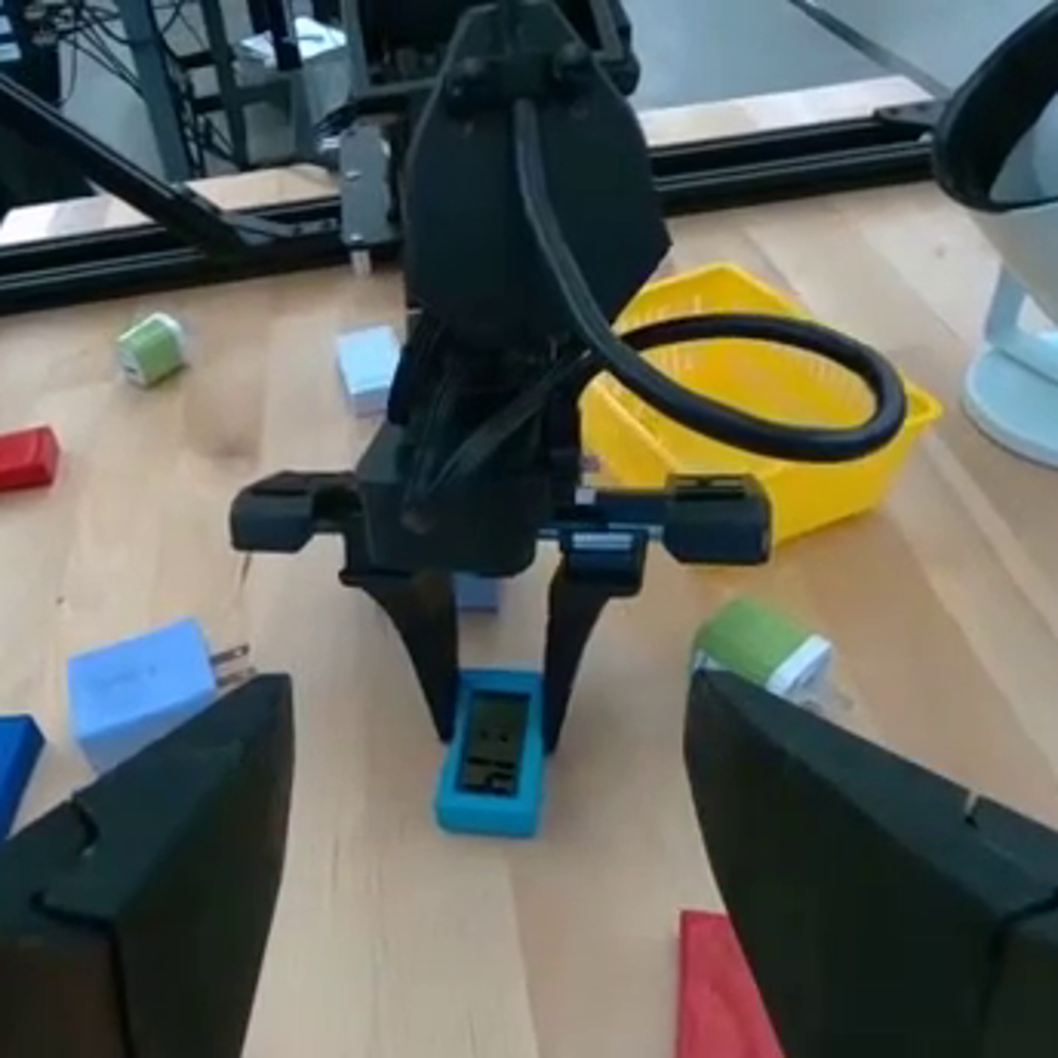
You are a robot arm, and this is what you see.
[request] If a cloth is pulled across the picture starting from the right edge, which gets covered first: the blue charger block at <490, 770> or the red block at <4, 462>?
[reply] The blue charger block
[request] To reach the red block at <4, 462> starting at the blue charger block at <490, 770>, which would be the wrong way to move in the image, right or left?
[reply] Right
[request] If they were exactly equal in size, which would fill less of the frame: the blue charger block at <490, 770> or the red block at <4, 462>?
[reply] The red block
